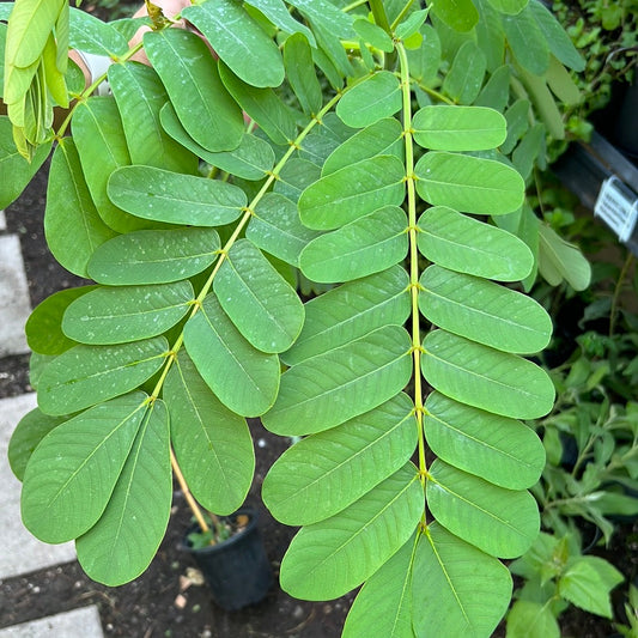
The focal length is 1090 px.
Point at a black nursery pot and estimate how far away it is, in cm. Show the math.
Pixel: (235, 565)
Edges: (232, 515), (243, 606)
Apparent size = √((243 − 232)² + (606 − 515)²) = 92 px
Actual size ≈ 15.0 cm
Distance from the camera = focal length × actual size / apparent size = 1090 × 15.0 / 92 = 177.7 cm
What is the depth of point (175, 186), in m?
0.93
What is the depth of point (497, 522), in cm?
88.5
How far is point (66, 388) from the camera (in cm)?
90.1
